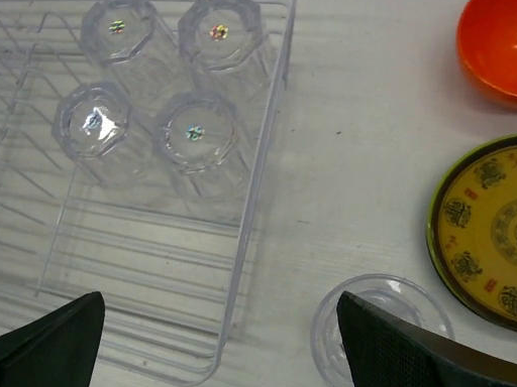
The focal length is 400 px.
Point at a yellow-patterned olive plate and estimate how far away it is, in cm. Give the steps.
Position in the image: (481, 236)
Edges: (481, 146), (481, 315)
Span in pixels = 315 - 146 = 169 px
Actual span ≈ 13.1 cm
Depth = focal length * actual span / span in pixels = 400 * 13.1 / 169 = 31.0 cm
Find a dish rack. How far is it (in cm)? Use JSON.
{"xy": [3, 235], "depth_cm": 43.5}
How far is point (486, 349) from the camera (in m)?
0.30
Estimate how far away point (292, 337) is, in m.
0.34
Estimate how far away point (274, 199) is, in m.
0.37
